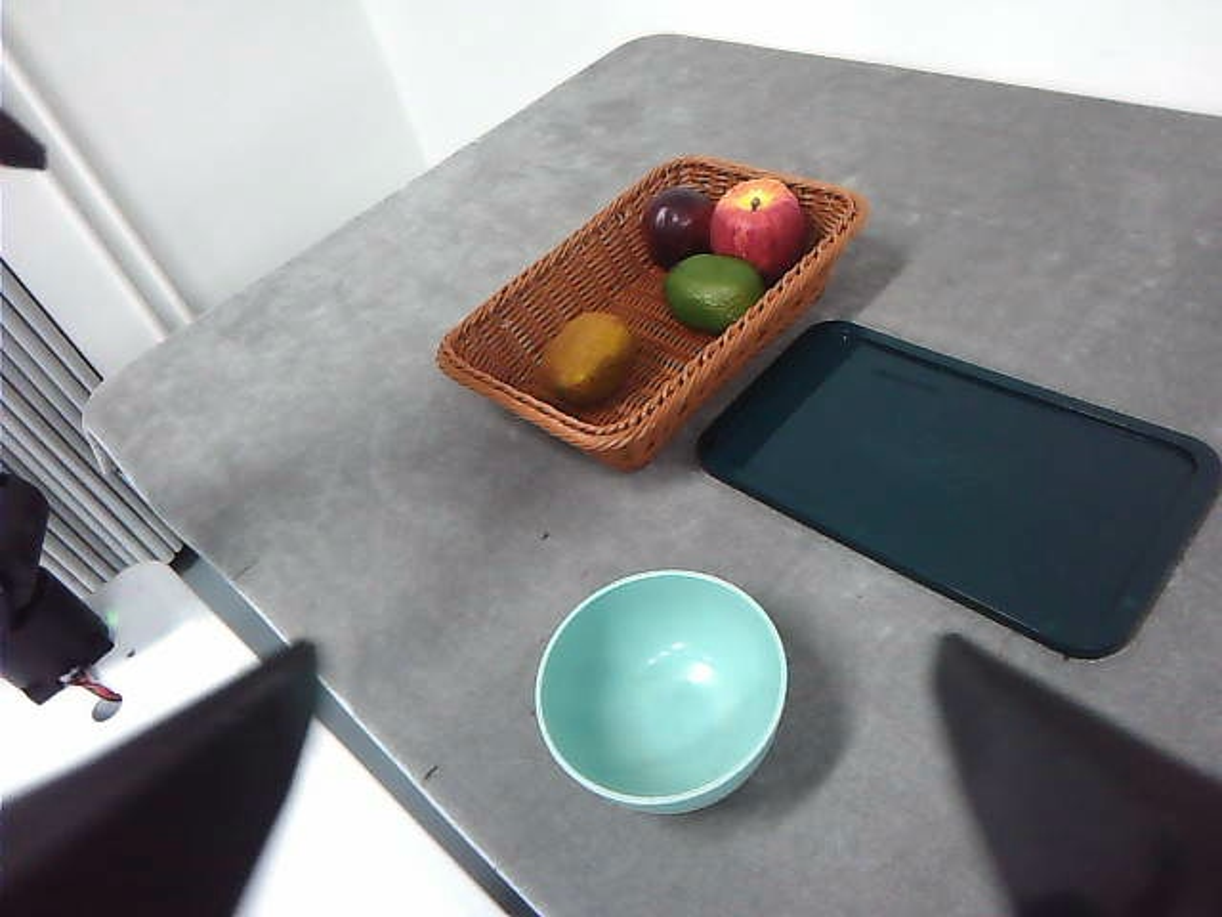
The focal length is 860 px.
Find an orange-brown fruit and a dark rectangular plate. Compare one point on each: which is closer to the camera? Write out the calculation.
Orange-brown fruit: pixel (587, 354), depth ≈ 58.8 cm
Dark rectangular plate: pixel (955, 478), depth ≈ 50.9 cm
Compare the depths: 50.9 < 58.8
Closer to the camera: dark rectangular plate
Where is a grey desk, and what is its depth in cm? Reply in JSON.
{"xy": [380, 419], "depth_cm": 66.4}
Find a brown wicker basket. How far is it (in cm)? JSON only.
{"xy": [552, 304], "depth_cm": 65.7}
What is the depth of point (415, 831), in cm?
43.8
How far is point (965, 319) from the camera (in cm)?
60.3
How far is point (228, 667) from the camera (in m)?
0.53
